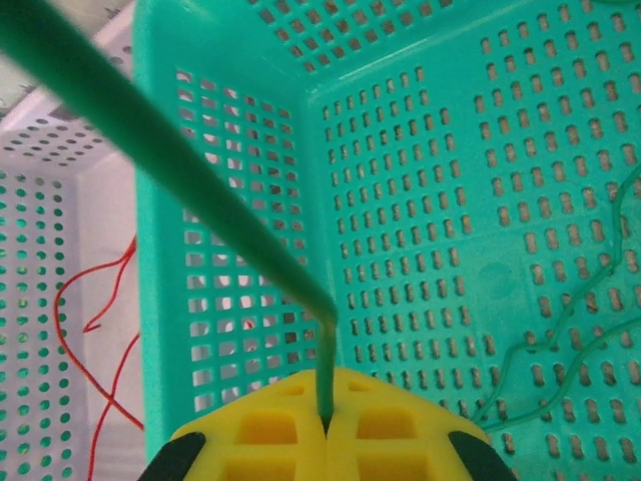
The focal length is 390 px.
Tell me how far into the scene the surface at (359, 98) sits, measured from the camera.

23.9 cm

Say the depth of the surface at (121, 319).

34.3 cm

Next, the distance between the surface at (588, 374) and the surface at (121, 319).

34.1 cm

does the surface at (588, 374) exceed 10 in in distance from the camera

no

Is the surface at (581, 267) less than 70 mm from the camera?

no

